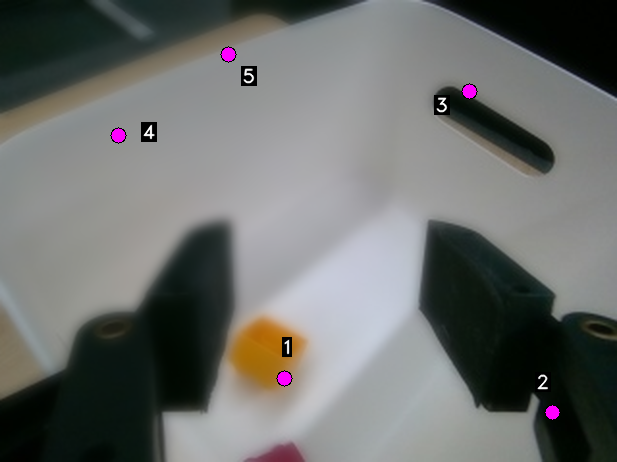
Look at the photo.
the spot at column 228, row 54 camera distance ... 18.4 cm.
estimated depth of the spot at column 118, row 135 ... 16.5 cm.
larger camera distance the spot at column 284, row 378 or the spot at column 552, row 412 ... The spot at column 284, row 378.
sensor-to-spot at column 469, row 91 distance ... 25.8 cm.
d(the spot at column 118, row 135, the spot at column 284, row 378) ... 15.1 cm.
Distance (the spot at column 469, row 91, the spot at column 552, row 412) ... 22.7 cm.
